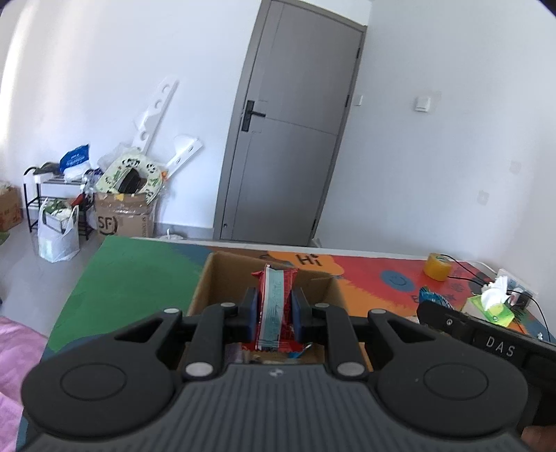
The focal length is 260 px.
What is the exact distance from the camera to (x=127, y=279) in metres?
0.357

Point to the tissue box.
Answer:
(493, 311)

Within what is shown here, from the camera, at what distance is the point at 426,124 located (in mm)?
1085

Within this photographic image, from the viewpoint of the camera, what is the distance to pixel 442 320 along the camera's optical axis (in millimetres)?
154

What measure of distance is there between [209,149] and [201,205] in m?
0.427

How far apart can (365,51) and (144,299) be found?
215.4 centimetres

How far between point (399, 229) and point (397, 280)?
81.8 centimetres

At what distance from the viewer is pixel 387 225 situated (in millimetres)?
1369

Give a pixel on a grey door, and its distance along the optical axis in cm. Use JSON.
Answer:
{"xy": [288, 139], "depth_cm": 184.7}

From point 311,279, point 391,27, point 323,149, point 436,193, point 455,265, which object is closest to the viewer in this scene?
point 311,279

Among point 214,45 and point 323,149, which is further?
point 323,149

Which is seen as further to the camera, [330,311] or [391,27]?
[391,27]

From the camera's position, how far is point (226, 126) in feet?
5.536

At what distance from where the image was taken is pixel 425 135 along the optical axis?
109.7 cm

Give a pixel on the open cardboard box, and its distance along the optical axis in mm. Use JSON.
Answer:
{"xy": [222, 275], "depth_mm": 307}

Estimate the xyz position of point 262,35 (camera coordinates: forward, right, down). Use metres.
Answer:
(1.444, -0.096, -1.389)

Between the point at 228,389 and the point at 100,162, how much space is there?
66.67 inches

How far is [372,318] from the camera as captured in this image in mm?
93

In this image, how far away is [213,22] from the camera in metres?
1.314

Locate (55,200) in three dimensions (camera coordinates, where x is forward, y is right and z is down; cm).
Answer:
(128.4, -151.2, -22.0)
